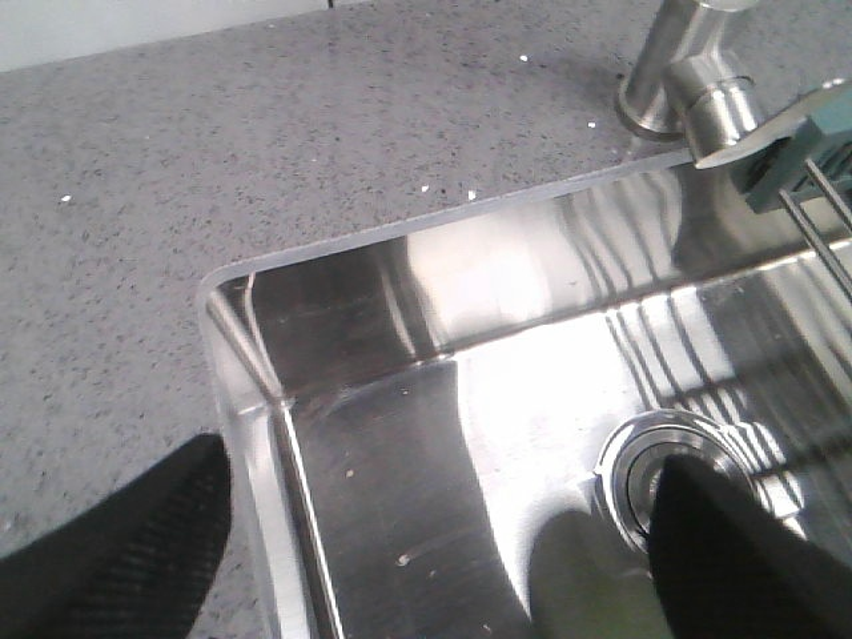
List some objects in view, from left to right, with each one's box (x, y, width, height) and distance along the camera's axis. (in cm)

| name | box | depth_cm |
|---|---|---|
| stainless steel sink | [200, 166, 652, 473] | 49.2 |
| metal faucet | [616, 0, 231, 169] | 35.3 |

